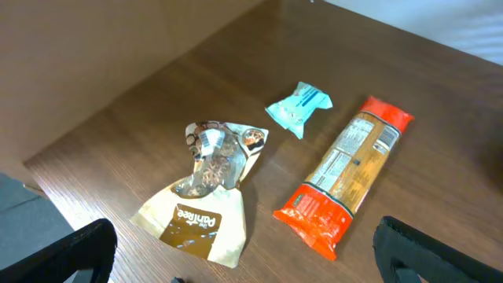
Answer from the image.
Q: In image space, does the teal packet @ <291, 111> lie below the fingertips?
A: No.
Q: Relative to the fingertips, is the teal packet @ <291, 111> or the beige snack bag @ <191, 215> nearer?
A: The closer one is the beige snack bag.
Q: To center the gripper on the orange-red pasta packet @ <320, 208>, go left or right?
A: Should be right.
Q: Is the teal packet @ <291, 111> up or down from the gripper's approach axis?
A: In the end effector's frame, pointing straight at the teal packet @ <291, 111> requires the gripper to move down.
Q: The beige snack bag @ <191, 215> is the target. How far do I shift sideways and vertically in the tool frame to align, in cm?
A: Move the gripper 8.5 centimetres left and 17.7 centimetres down.
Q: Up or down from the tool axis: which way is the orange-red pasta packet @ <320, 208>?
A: You'd move down.
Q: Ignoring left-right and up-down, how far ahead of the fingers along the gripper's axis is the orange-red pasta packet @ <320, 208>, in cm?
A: I'd say 20.7 centimetres.
